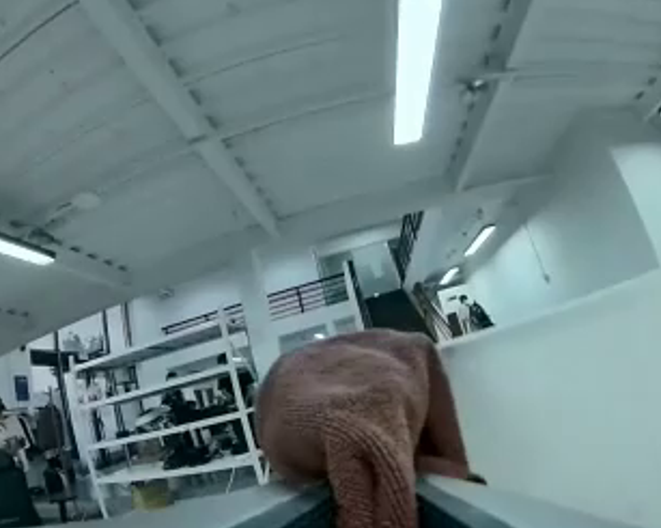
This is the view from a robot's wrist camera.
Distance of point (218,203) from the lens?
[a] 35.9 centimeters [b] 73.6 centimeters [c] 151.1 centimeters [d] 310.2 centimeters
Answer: d
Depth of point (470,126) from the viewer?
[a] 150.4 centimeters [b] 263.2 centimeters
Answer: b
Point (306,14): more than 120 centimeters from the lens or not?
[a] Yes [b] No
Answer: a
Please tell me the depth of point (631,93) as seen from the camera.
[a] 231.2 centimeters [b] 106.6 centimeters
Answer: a
